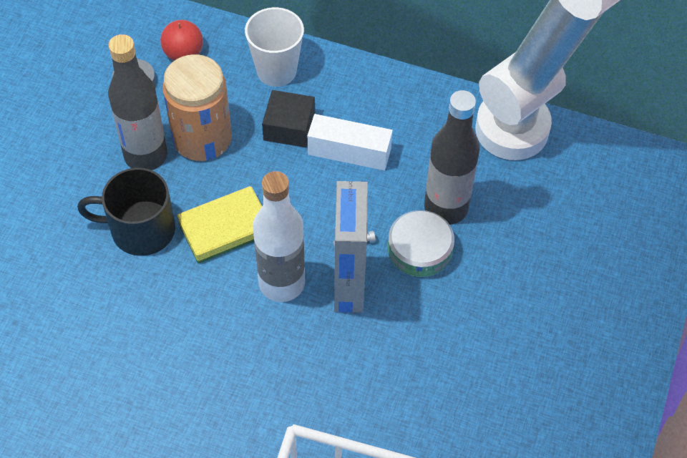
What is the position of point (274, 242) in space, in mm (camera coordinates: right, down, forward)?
(-81, 16, 1425)

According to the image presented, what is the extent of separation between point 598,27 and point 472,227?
1.942 ft

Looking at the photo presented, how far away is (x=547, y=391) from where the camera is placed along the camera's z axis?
1.49m

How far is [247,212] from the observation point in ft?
5.21

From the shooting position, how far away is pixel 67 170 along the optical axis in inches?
64.85

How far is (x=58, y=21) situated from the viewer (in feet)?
5.85

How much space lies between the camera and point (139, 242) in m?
1.55

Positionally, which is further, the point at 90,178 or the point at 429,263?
the point at 90,178

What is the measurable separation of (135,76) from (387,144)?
346 mm

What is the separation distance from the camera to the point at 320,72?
1.74m

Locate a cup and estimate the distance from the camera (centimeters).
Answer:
(275, 37), 172.3 centimeters

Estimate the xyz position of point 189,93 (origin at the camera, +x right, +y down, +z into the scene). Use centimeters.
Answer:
(-19.6, -17.3, 154.6)

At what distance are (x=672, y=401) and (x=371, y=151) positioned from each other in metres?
0.51

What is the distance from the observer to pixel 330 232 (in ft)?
5.25

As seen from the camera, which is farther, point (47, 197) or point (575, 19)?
point (47, 197)

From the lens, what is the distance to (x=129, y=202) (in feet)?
5.28

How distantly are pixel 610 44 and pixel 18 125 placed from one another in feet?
3.23

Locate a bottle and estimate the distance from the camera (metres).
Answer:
[135,108], 1.529 metres

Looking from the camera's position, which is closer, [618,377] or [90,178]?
[618,377]
